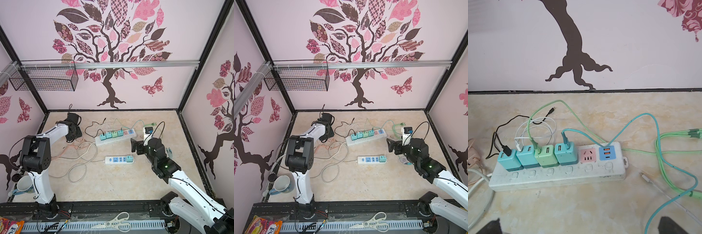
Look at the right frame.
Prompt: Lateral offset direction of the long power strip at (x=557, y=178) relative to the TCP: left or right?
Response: My answer: left.

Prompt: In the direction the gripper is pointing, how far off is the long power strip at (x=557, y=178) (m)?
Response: Estimated 0.205m.

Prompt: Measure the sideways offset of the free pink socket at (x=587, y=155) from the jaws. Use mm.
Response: Around 23mm right.

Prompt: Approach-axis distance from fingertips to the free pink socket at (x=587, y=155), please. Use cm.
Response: Approximately 24.2cm.

